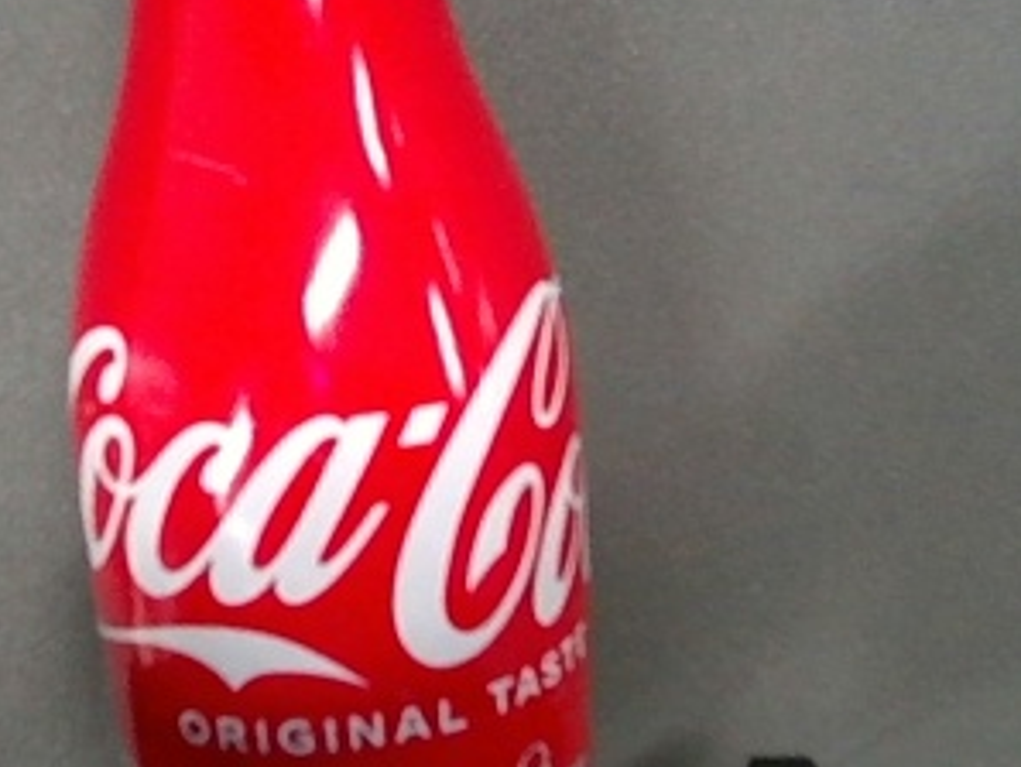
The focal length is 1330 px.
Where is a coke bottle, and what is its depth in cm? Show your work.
Pixel: (337, 505)
Opposite edges: (69, 367), (567, 321)
Size in the image = √((567 - 69)² + (367 - 321)²) = 500 px
Real size ≈ 4.7 cm
Distance from the camera = focal length × real size / size in the image = 1330 × 4.7 / 500 = 12.5 cm
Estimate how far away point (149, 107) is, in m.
0.121
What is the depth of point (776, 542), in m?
0.170
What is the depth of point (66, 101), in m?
0.158
